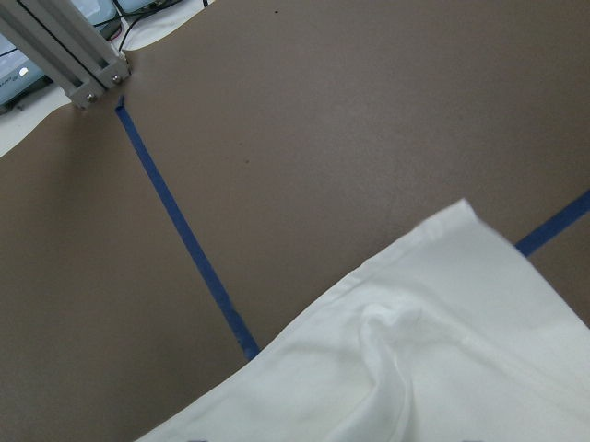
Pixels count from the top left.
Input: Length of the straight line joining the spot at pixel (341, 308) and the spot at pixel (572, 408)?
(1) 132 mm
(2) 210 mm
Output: 1
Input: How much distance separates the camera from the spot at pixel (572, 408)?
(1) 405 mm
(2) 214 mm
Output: 2
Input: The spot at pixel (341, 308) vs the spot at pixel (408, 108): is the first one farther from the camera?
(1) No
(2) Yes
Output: 1
